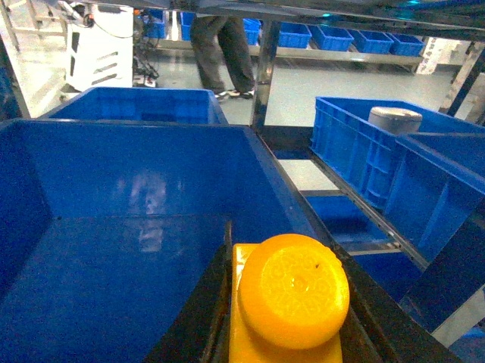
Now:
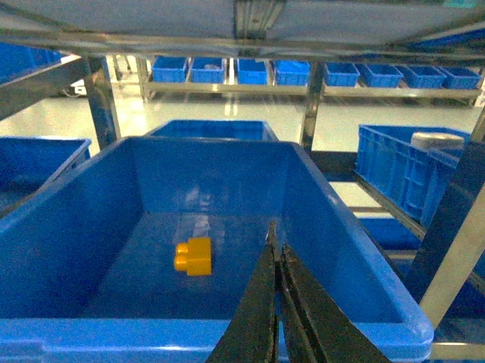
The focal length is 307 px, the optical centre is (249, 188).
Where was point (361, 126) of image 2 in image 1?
[318, 98]
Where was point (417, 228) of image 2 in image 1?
[378, 217]
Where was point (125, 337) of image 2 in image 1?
out of view
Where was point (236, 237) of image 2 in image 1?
[175, 250]
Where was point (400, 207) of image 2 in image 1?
[361, 194]
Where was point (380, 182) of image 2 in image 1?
[339, 163]
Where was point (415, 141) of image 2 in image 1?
[374, 116]
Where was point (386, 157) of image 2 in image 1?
[345, 136]
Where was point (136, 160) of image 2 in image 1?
[33, 152]
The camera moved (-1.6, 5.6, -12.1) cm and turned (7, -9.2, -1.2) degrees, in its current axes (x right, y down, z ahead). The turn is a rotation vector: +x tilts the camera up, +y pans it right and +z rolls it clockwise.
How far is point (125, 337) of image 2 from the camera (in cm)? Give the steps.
Match in image 1: out of view, so can't triangulate
Estimated depth ≈ 17.6 cm
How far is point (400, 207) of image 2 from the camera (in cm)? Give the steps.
Match in image 1: (361, 194)
Lens distortion: small
Without the rotation = (361, 194) rotated by (-7, 9.2, 1.2) degrees = (422, 237)
Disparity in y = 237 − 207 = 30 px
Pixels from centre = 237 − 188 = 49 px
Depth = (focal length × move down − pixels from centre × move ahead) ÷ disparity = (307 × 5.6 − 49 × (-12.1)) ÷ 30 = (1719.2 − (-592.9)) ÷ 30 = 2312.1 ÷ 30 = 77.1 cm
